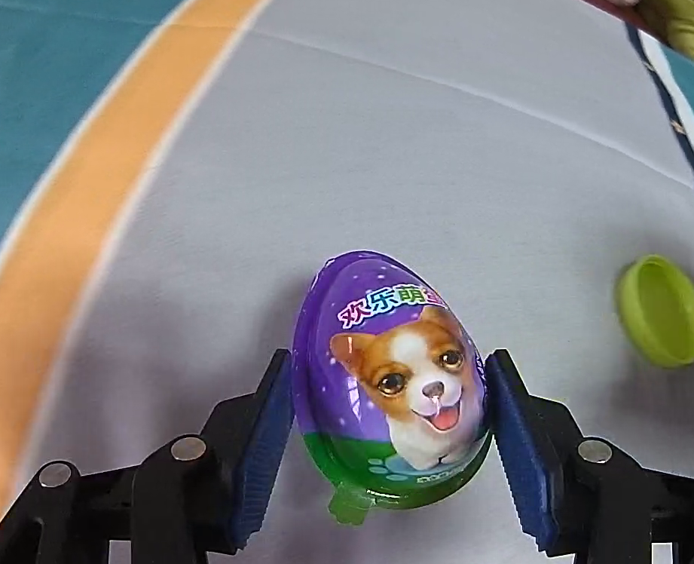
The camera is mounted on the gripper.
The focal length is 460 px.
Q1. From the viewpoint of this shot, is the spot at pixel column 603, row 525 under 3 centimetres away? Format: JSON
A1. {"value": false}

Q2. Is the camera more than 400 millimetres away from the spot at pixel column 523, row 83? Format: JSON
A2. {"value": false}

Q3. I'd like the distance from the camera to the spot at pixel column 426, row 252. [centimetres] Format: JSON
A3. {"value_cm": 18.3}

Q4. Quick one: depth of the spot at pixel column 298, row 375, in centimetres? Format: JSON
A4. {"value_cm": 11.2}

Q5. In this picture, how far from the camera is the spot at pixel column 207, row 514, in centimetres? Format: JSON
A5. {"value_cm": 6.6}

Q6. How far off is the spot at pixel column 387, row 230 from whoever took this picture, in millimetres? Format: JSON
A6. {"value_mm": 185}

